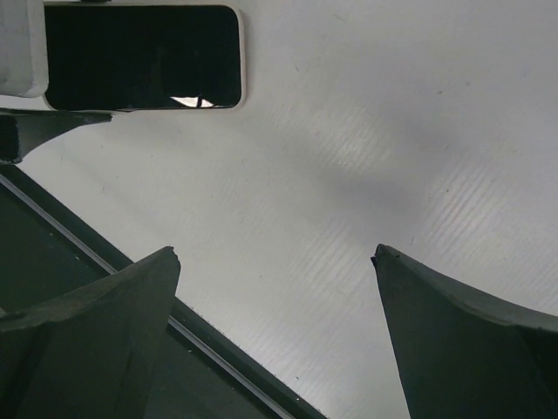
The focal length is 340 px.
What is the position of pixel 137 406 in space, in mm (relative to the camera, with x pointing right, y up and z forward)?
(-46, -61, 107)

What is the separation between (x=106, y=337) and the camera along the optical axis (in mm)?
89

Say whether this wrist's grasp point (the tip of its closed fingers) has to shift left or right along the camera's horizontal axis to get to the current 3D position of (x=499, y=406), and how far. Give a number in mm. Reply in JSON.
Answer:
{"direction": "right", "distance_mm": 46}

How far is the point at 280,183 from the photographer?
0.264 m

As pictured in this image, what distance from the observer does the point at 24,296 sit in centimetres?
38.4

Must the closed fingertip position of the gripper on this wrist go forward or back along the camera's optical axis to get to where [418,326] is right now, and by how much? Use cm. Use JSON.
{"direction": "back", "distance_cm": 4.6}

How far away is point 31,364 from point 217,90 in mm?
230

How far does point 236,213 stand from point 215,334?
11.6 cm

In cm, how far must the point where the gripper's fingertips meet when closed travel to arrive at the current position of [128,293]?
6.5

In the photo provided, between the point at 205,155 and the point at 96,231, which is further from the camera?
the point at 96,231

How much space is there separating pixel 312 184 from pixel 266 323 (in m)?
0.125

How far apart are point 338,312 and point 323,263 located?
42 millimetres

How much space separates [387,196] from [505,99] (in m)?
0.092

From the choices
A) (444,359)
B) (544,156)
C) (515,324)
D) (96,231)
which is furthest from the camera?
(96,231)

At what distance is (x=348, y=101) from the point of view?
9.39 inches

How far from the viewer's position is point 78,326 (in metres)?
0.076

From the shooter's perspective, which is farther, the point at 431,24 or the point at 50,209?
the point at 50,209

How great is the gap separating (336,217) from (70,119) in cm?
18.8

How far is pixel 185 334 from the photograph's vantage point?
12.60 inches

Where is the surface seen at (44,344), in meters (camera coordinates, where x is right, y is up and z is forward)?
(-0.046, -0.025, 0.066)

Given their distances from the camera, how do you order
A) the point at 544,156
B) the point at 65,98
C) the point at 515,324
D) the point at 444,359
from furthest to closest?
the point at 65,98 > the point at 544,156 > the point at 444,359 > the point at 515,324

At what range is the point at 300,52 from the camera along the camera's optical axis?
0.243 metres

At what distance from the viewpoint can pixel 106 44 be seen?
249 millimetres

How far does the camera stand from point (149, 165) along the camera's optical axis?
0.300 meters

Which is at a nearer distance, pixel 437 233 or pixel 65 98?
pixel 437 233

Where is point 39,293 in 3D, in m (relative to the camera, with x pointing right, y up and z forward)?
(-0.268, -0.088, 0.375)

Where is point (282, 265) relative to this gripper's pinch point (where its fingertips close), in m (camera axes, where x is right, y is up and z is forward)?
(0.004, -0.024, 0.126)
